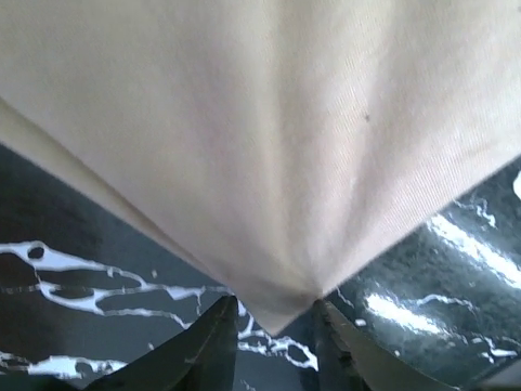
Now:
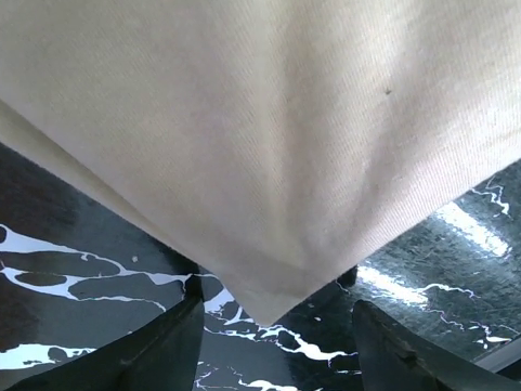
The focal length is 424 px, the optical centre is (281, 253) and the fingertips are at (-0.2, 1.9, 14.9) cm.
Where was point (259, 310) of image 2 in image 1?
[267, 321]
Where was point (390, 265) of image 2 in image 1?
[389, 278]
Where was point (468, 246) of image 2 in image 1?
[461, 258]
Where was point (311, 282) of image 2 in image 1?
[311, 292]
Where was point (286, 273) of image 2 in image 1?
[289, 285]
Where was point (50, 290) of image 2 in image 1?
[79, 305]
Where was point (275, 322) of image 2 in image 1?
[280, 333]
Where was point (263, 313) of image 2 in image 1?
[271, 324]
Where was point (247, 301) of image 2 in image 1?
[257, 313]
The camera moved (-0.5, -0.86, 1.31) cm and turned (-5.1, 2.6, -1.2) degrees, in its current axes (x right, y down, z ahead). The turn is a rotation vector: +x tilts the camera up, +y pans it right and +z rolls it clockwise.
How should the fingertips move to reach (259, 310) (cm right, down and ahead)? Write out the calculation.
In image 1: (267, 321)
Lens distortion: small
Corrected for the turn = (267, 321) rotated by (5.1, -2.6, 1.2) degrees = (247, 282)
Parallax in y = 282 - 310 = -28 px
Pixels from centre = 282 - 253 = 29 px
Depth = (focal length * move down - pixels from centre * move ahead) / parallax = (424 * (-0.86) - 29 * 1.31) / (-28) = (-364.64 - 37.99) / (-28) = -402.63 / (-28) = 14.4 cm
Right of the camera = (x - centre x) * depth / focal length = (259 - 281) * 14.4 / 424 = -0.7 cm
Down from the camera = (y - centre y) * depth / focal length = (310 - 253) * 14.4 / 424 = 1.9 cm
From the fingertips = (right, down, depth) - fingertips = (-0.7, 1.9, 14.4) - (-0.2, 1.9, 14.9) = (-0.5, 0.0, -0.5) cm
Between the fingers? yes
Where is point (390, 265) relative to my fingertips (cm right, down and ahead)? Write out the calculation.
In image 1: (389, 278)
Lens distortion: small
Corrected for the turn = (389, 278) rotated by (5.1, -2.6, 1.2) degrees = (368, 242)
Parallax in y = 242 - 265 = -23 px
Pixels from centre = 242 - 253 = -11 px
Depth = (focal length * move down - pixels from centre * move ahead) / parallax = (424 * (-0.86) - (-11) * 1.31) / (-23) = (-364.64 - (-14.41)) / (-23) = -350.23 / (-23) = 15.2 cm
Right of the camera = (x - centre x) * depth / focal length = (390 - 281) * 15.2 / 424 = 3.9 cm
Down from the camera = (y - centre y) * depth / focal length = (265 - 253) * 15.2 / 424 = 0.4 cm
From the fingertips = (right, down, depth) - fingertips = (3.9, 0.4, 15.2) - (-0.2, 1.9, 14.9) = (4.1, -1.5, 0.3) cm
Between the fingers? maybe
